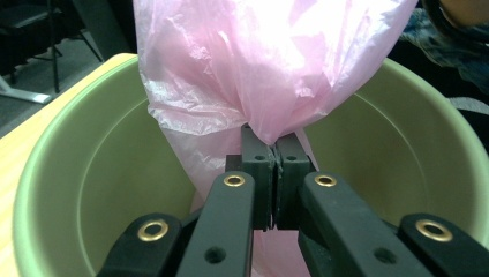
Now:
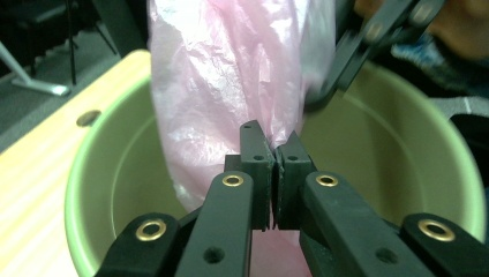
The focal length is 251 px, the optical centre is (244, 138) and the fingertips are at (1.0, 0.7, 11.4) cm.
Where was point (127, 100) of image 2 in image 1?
[100, 88]
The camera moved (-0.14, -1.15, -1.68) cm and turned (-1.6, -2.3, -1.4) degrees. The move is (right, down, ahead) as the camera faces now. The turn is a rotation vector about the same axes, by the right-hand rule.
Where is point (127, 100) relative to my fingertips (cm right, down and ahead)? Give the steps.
Match in image 1: (100, 88)
Lens distortion: small
Without the rotation = (100, 88) rotated by (1.6, 2.3, 1.4) degrees = (114, 79)
Parallax in y = 79 − 100 = -21 px
Pixels from centre = 79 − 138 = -59 px
Depth = (focal length × move down − pixels from centre × move ahead) ÷ parallax = (251 × (-1.15) − (-59) × (-1.68)) ÷ (-21) = (-288.65 − 99.12) ÷ (-21) = -387.77 ÷ (-21) = 18.5 cm
Right of the camera = (x − centre x) × depth ÷ focal length = (127 − 244) × 18.5 ÷ 251 = -8.6 cm
Down from the camera = (y − centre y) × depth ÷ focal length = (100 − 138) × 18.5 ÷ 251 = -2.8 cm
From the fingertips = (right, down, depth) − fingertips = (-8.6, -2.8, 18.5) − (1.0, 0.7, 11.4) = (-9.6, -3.5, 7.1) cm
Between the fingers? no
